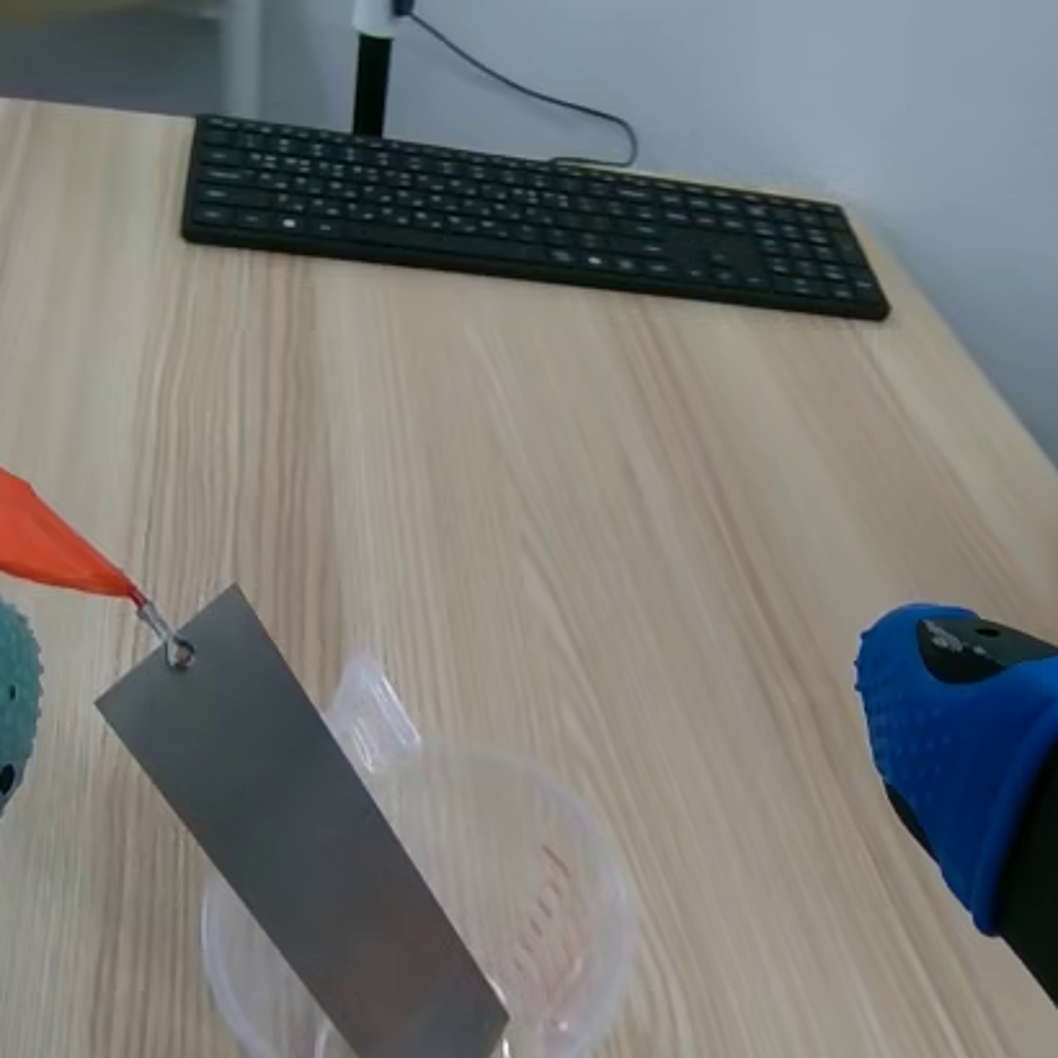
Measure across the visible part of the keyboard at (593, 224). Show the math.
Physical size: about 40.9 cm
Opposite edges: (190, 178), (861, 255)
Size in the image = sqrt((861 - 190)^2 + (255 - 178)^2) = 675 px
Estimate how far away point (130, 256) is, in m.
0.507
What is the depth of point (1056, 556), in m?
0.502
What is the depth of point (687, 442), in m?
0.501
